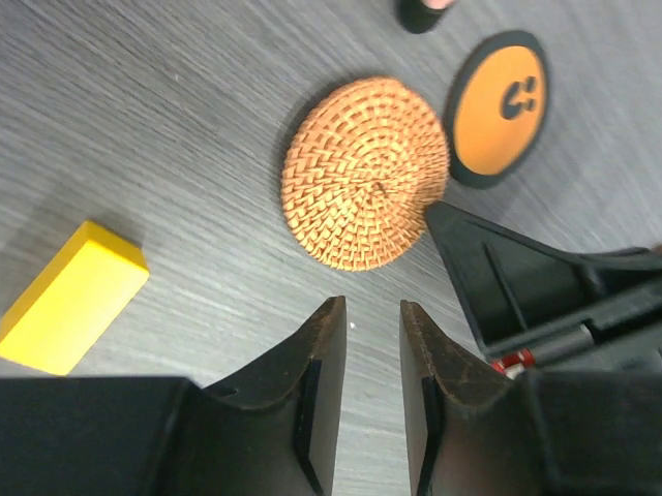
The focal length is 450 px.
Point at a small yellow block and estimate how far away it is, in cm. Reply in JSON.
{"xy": [72, 302], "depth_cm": 15.8}
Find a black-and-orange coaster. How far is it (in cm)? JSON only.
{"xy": [499, 95], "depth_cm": 25.6}
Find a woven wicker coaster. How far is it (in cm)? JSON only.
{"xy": [367, 154], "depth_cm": 22.0}
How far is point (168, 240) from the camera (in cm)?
19.2
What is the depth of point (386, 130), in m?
0.22
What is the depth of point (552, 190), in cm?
31.9
